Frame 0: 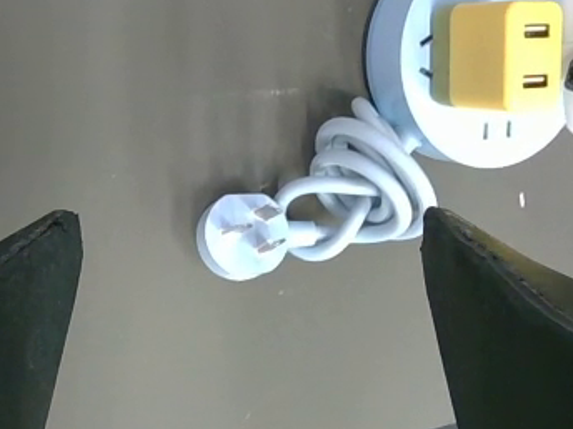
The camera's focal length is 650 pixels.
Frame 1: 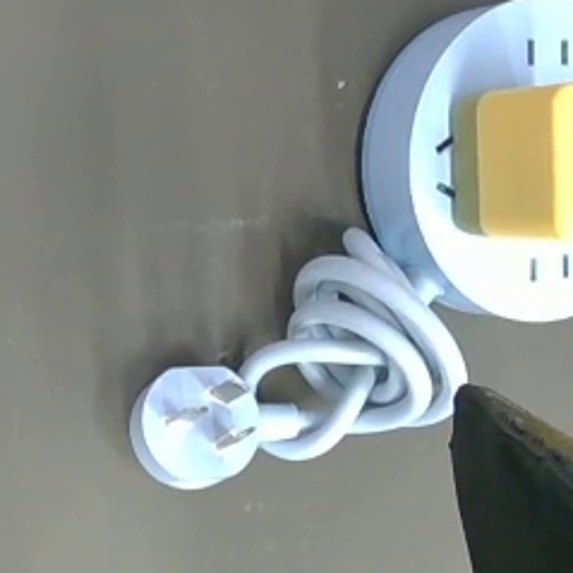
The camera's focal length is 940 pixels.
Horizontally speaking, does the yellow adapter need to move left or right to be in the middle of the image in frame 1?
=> left
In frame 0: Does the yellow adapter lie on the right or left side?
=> right
